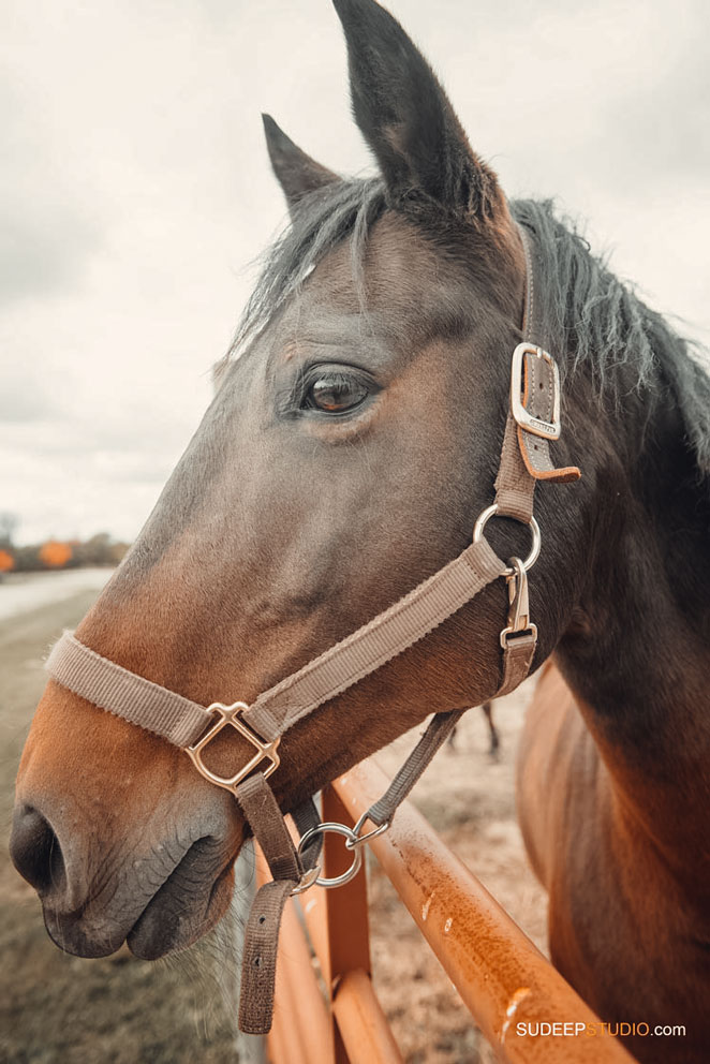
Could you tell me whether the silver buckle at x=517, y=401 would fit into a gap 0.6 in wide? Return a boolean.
False
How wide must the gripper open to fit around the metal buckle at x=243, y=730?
My estimate is 2.3 in.
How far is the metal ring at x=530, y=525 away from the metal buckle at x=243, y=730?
Somewhere around 9.4 in.
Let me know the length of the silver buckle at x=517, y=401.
Maybe 2.7 in.
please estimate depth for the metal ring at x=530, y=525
20.6 in from the camera.
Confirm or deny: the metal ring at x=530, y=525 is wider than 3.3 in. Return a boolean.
False
